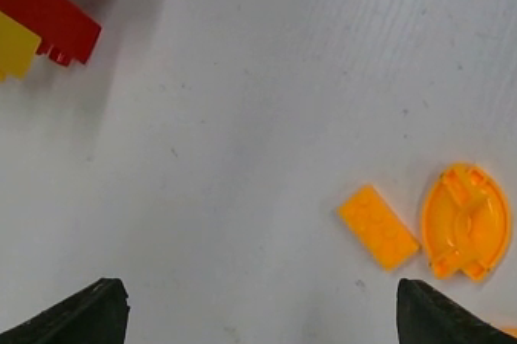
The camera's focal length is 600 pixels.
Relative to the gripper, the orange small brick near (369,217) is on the right.
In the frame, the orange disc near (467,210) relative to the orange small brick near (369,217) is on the right.
